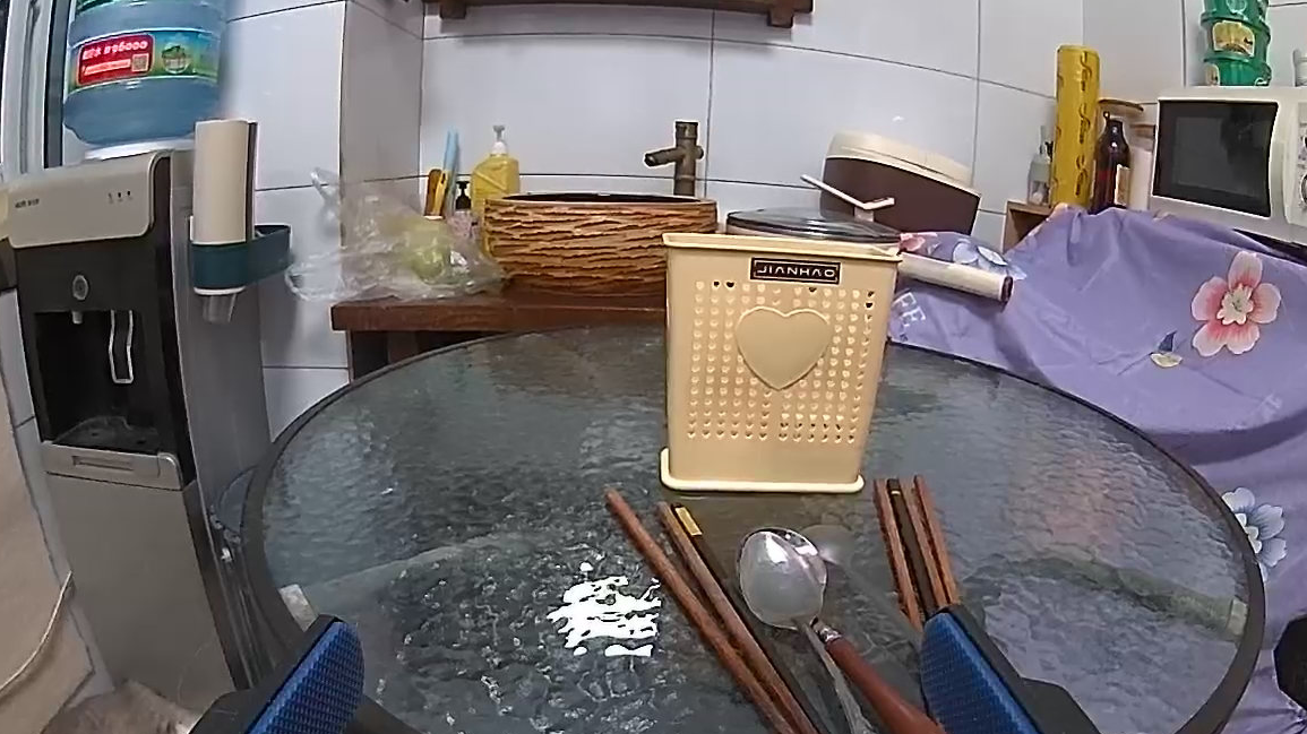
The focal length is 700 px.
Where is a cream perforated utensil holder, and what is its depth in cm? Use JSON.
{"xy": [777, 363], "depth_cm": 41.3}
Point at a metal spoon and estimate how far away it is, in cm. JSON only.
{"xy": [789, 584], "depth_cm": 31.2}
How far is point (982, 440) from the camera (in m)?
0.545
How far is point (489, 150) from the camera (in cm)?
133.3
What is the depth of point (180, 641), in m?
0.903
